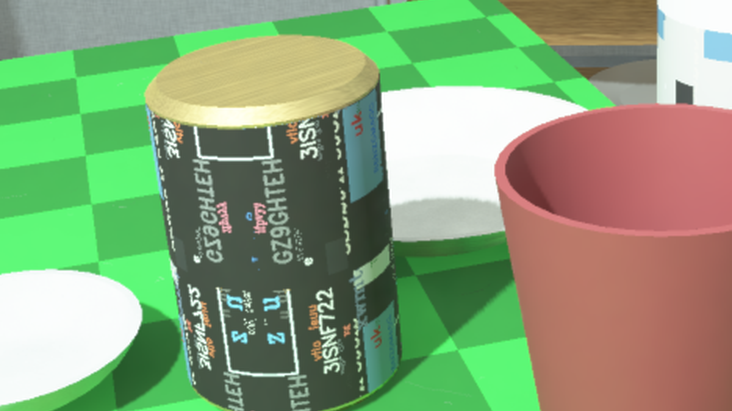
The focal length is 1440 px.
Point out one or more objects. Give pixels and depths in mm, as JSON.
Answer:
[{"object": "cup", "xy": [660, 310], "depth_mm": 360}, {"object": "bowl", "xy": [3, 346], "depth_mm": 521}, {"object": "can", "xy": [279, 224], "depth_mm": 434}]

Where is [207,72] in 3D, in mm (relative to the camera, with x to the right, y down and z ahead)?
(-50, -42, 453)

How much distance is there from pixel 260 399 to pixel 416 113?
23.5 centimetres

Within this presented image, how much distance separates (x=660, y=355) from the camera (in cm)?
36.7

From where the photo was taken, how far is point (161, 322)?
1.757ft

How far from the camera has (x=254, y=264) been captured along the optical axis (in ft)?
1.442

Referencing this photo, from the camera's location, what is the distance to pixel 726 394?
376 mm

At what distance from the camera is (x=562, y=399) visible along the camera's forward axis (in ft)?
1.294

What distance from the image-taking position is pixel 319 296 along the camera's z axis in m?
0.447

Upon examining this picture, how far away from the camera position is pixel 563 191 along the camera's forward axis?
1.393 ft

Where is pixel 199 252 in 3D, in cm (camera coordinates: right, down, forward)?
(-5.2, 1.5, 44.6)

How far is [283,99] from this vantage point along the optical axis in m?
0.426
